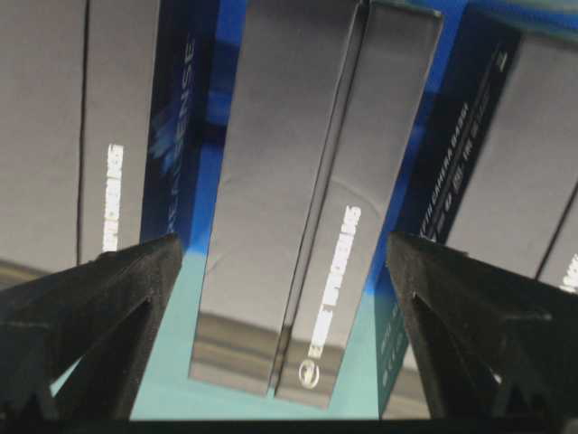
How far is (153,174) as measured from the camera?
0.200m

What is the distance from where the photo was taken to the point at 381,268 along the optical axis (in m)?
0.293

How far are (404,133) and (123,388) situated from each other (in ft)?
0.344

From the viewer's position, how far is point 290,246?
0.629 ft

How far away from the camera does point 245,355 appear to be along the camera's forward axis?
8.34 inches

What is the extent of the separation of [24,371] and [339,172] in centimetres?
11.6

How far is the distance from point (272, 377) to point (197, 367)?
28 millimetres

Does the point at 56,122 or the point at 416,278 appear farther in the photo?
the point at 56,122

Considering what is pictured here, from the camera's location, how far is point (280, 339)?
20.9cm

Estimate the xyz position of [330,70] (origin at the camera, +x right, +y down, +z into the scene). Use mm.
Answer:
(13, -44, 166)

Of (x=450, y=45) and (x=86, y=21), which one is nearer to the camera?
(x=86, y=21)

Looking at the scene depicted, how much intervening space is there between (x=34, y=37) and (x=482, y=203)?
0.467 ft

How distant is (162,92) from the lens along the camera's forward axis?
0.189 meters

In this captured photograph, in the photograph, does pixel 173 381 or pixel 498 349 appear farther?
pixel 173 381

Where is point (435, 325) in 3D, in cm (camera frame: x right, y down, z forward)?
(3.3, 2.2, 13.0)

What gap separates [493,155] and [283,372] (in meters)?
0.105

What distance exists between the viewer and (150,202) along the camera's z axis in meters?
0.204

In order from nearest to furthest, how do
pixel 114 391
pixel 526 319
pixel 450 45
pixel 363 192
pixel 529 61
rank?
1. pixel 526 319
2. pixel 114 391
3. pixel 529 61
4. pixel 363 192
5. pixel 450 45

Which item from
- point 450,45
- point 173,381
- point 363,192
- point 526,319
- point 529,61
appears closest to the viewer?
point 526,319

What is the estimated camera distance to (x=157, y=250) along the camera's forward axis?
140mm

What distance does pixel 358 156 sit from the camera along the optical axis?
177 mm

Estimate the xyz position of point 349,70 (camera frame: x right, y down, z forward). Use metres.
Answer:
(0.018, -0.044, 0.167)

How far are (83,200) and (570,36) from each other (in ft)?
0.516
